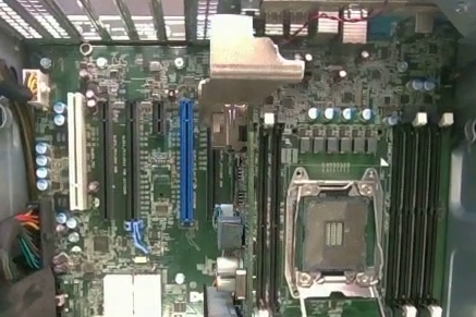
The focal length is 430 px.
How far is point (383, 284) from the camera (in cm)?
34.2
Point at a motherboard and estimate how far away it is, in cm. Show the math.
Pixel: (328, 192)
Endpoints: (57, 218), (444, 207)
Span in pixels = √((444 - 57)² + (218 - 207)²) = 387 px
Actual span ≈ 30.2 cm
Distance from the camera = focal length · actual span / span in pixels = 430 · 30.2 / 387 = 33.6 cm
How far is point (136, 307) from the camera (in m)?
0.333
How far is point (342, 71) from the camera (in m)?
0.313
